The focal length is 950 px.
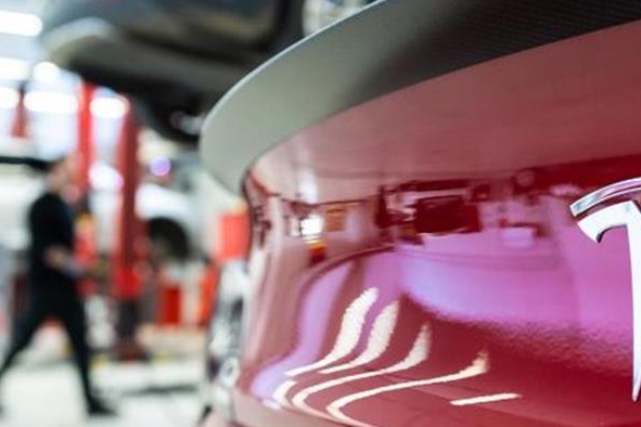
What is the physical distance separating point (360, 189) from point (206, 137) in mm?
365

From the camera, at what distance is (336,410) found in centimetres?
74

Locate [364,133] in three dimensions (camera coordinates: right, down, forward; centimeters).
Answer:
(4, -6, 75)

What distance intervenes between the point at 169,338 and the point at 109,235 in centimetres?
130

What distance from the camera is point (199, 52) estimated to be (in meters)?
3.68

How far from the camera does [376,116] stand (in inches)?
29.0

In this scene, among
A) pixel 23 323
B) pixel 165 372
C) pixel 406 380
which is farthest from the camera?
pixel 165 372

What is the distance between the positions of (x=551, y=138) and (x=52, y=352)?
844cm

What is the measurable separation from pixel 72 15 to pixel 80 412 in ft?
7.24

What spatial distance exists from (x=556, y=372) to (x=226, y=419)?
54 centimetres

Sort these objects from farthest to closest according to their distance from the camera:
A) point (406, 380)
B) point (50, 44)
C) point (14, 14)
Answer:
point (14, 14) → point (50, 44) → point (406, 380)

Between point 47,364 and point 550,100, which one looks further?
point 47,364

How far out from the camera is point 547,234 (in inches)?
23.1

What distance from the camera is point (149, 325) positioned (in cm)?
1139

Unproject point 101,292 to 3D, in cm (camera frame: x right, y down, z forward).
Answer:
(-197, 70, 888)

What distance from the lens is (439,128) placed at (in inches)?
26.6

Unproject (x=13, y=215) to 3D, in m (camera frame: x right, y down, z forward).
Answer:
(-3.06, 0.00, 9.83)

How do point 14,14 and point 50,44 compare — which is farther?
point 14,14

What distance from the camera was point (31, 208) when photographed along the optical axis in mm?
5205

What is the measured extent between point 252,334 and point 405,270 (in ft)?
0.97

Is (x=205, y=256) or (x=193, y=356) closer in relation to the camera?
(x=193, y=356)

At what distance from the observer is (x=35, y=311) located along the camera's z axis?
510cm

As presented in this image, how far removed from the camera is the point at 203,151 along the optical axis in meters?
1.13
